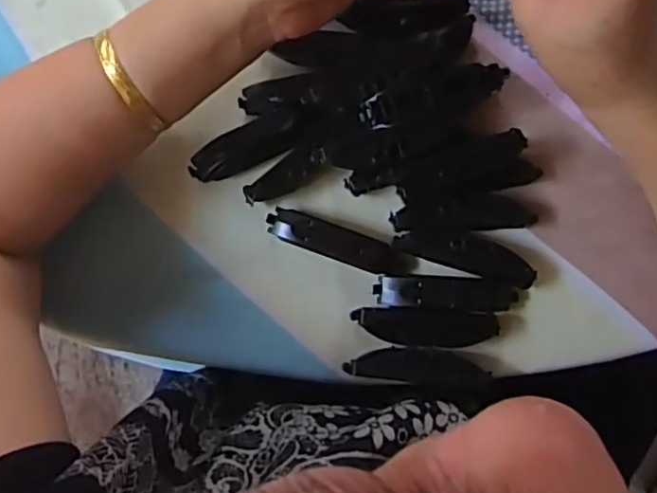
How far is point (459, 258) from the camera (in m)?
0.36
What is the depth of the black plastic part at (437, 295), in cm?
36.5
